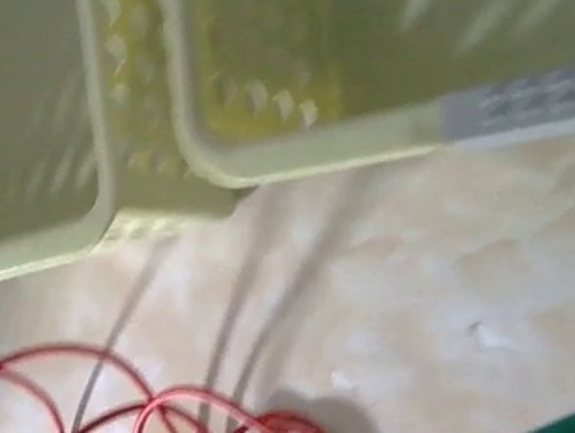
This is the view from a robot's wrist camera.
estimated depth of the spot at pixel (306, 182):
0.265 m
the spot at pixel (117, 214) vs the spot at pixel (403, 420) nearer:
the spot at pixel (117, 214)
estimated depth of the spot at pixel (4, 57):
0.333 m
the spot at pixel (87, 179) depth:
0.306 m
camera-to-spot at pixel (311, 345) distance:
0.260 m
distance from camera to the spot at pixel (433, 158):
0.246 m
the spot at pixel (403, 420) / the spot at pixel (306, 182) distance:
0.087 m
